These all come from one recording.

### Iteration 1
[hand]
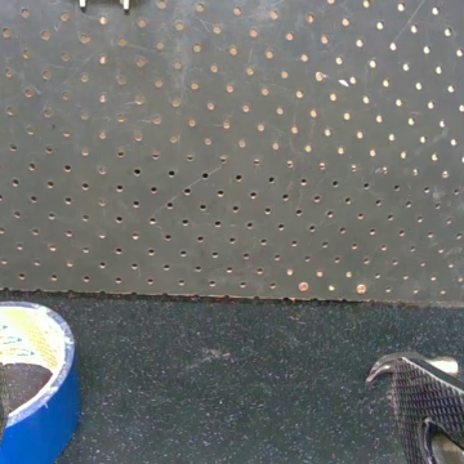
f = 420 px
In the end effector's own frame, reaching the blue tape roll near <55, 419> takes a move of 77 mm to the left, 114 mm down and 73 mm forward.

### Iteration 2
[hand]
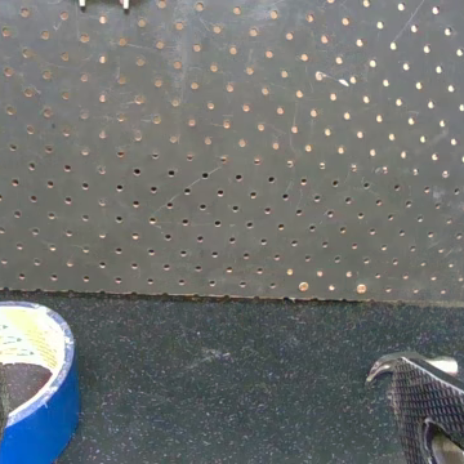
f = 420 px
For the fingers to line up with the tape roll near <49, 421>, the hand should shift 78 mm to the left.

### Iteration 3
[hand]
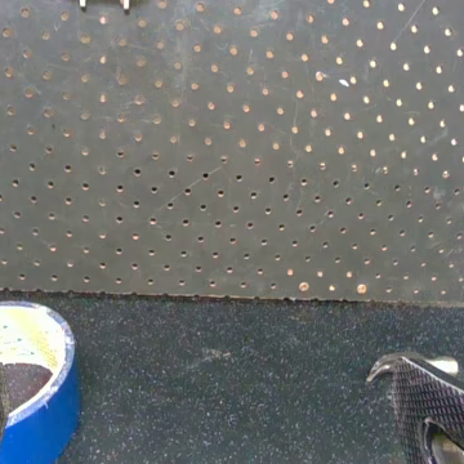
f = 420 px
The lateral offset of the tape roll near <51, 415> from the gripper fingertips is 78 mm to the left.

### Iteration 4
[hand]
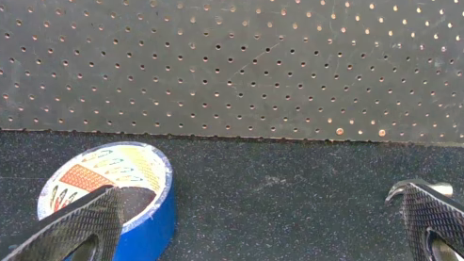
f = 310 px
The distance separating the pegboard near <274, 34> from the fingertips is 233 mm.
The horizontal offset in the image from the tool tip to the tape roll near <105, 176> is 137 mm to the left.

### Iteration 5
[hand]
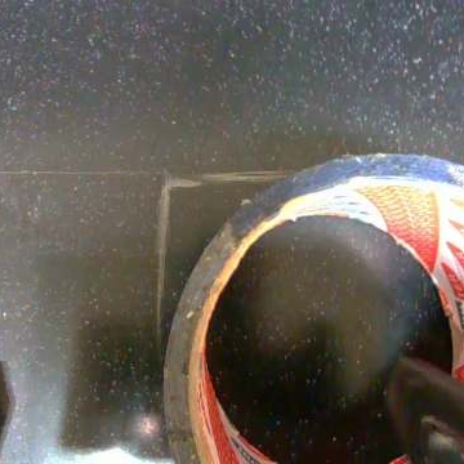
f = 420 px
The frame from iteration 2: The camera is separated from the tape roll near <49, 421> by 214 mm.
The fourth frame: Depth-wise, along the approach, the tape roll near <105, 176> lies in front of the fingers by 121 mm.
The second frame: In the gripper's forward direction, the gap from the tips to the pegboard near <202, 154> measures 231 mm.
